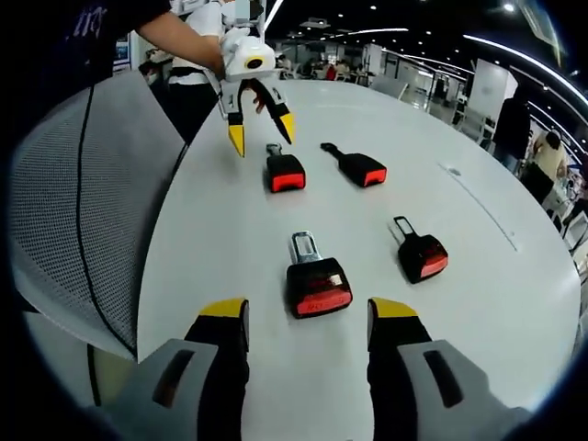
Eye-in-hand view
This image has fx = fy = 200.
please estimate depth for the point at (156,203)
Maybe 258 mm.

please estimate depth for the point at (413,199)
Maybe 268 mm.

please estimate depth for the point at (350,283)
Maybe 175 mm.

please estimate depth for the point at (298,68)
Maybe 4221 mm.

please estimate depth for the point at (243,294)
Maybe 164 mm.

